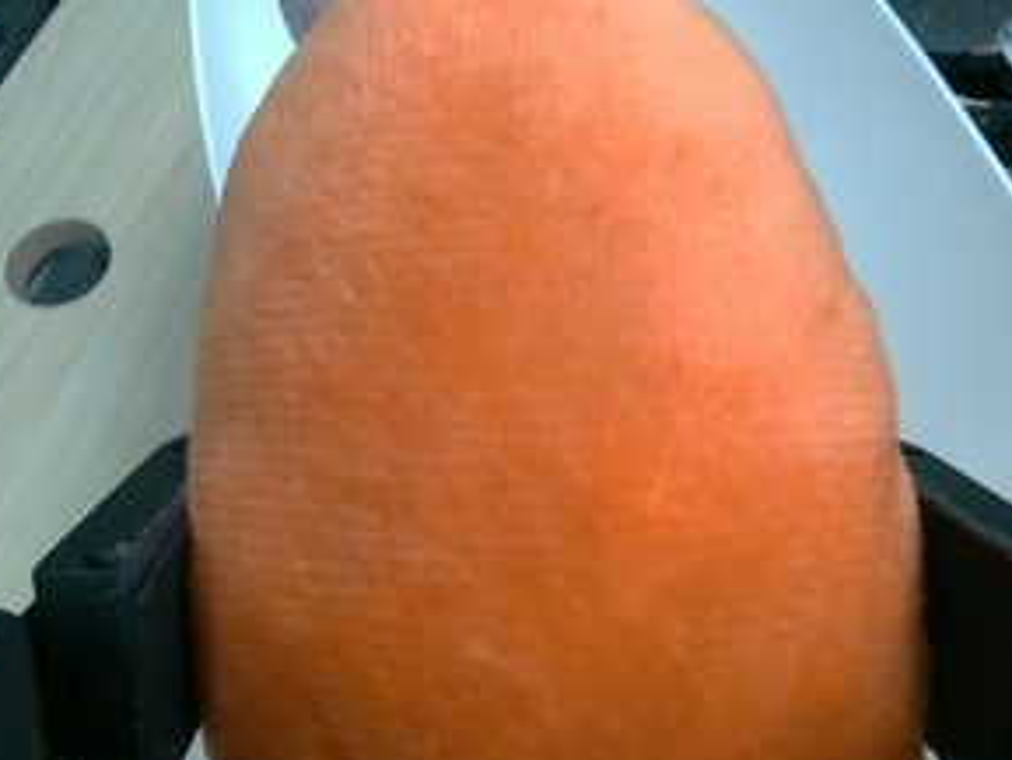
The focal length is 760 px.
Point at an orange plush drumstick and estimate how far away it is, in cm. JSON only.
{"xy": [548, 436], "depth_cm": 6.0}
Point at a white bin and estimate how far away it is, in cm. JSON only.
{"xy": [985, 299], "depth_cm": 19.5}
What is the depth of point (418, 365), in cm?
6.2
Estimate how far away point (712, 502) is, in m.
0.061
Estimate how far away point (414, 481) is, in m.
0.061
